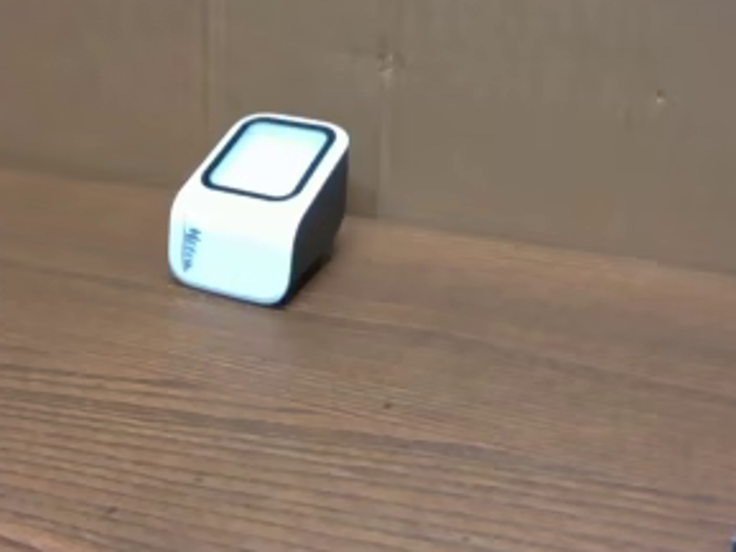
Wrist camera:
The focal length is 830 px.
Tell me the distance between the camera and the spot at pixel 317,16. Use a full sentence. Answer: In this image, the depth of the spot at pixel 317,16 is roughly 612 millimetres.
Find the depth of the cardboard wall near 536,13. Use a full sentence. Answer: The cardboard wall near 536,13 lies at roughly 568 millimetres from the camera.
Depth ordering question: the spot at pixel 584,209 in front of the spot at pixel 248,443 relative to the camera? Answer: Nope.
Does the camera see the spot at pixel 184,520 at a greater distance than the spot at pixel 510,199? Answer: Nope.
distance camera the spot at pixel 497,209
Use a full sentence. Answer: From the viewpoint of this photo, the spot at pixel 497,209 is 633 millimetres away.
